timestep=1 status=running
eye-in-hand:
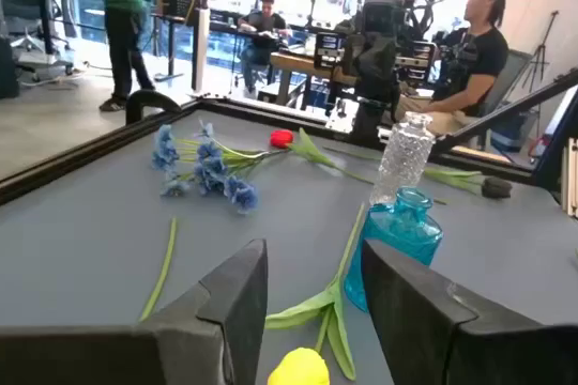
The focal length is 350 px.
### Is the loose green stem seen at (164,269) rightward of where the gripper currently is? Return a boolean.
False

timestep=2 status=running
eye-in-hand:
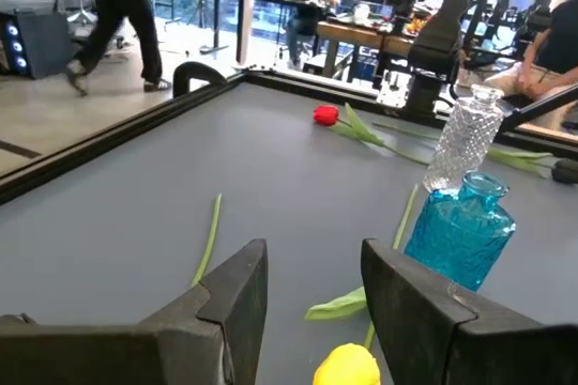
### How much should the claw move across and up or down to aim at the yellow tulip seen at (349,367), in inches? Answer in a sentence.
For a straight-on approach to the yellow tulip seen at (349,367), shift the end effector 1.1 inches to the right and 4.2 inches down.

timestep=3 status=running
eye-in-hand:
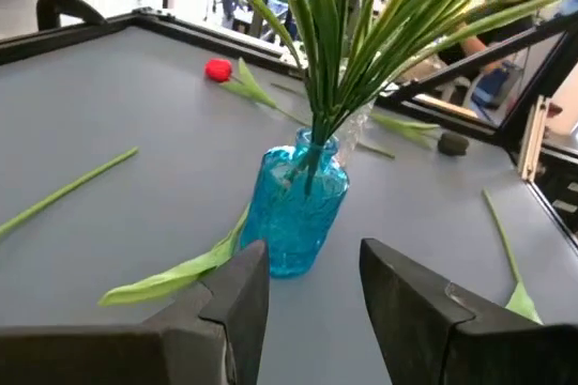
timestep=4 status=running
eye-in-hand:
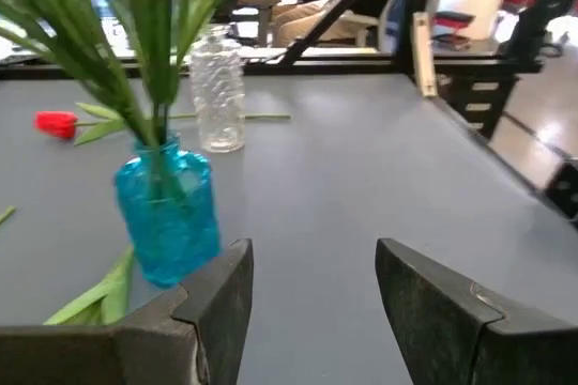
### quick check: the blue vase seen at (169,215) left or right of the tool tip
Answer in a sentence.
Horizontally, the blue vase seen at (169,215) is offset from the gripper to the left.

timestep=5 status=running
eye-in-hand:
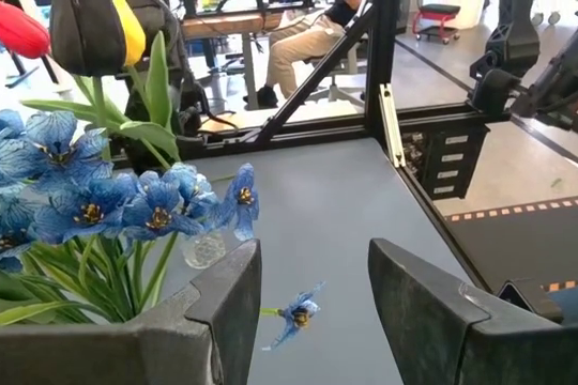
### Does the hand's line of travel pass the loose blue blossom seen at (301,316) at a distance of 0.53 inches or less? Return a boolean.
False

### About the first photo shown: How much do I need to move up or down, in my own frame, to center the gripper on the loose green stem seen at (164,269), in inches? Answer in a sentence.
In the eye-in-hand camera, the up/down gap between the gripper's aim and the loose green stem seen at (164,269) is 4.4 inches down.

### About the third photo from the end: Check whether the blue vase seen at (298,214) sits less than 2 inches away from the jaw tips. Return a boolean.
False

